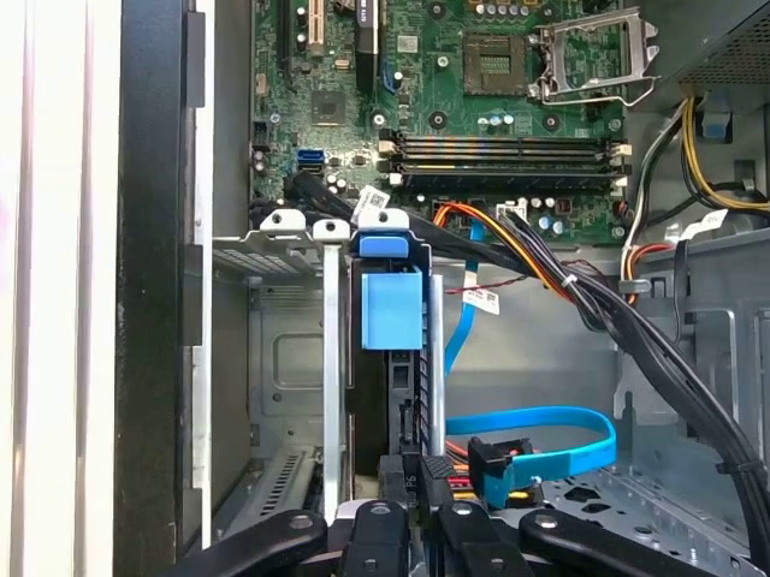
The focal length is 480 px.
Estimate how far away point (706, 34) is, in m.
0.252
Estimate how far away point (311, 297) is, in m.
0.315
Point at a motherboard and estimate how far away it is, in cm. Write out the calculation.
Position in the image: (407, 99)
Edges: (253, 122), (622, 122)
Span in pixels = 622 - 253 = 369 px
True span: about 24.1 cm
Distance from the camera = focal length * true span / span in pixels = 480 * 24.1 / 369 = 31.3 cm
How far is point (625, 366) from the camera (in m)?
0.267
